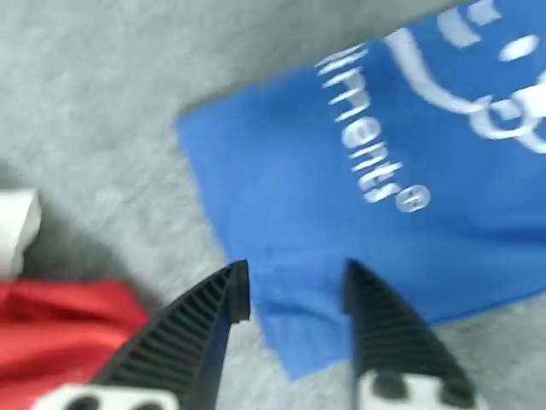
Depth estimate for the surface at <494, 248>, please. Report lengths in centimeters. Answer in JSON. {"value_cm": 20.6}
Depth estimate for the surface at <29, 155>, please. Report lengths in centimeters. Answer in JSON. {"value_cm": 20.8}
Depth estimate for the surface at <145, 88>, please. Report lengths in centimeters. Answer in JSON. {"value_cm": 19.7}
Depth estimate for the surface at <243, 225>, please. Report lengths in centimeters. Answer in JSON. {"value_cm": 21.0}
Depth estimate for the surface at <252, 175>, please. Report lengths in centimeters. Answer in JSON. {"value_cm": 20.4}
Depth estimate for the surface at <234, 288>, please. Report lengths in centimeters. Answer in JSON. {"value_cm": 11.8}
